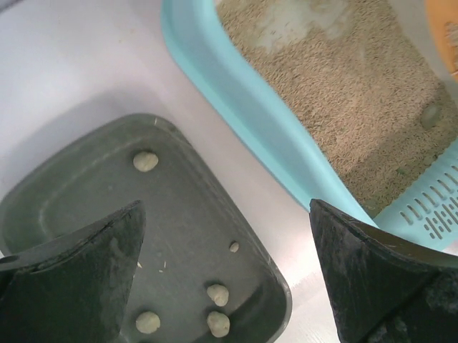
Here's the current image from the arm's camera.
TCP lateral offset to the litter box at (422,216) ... 0.240 m right
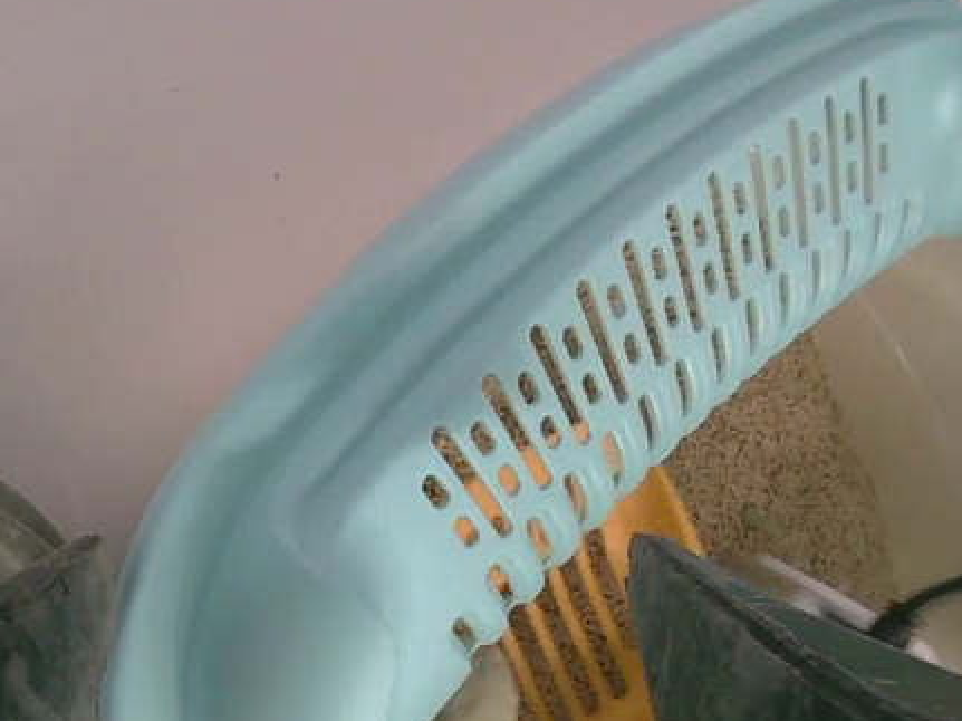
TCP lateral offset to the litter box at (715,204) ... 0.078 m right
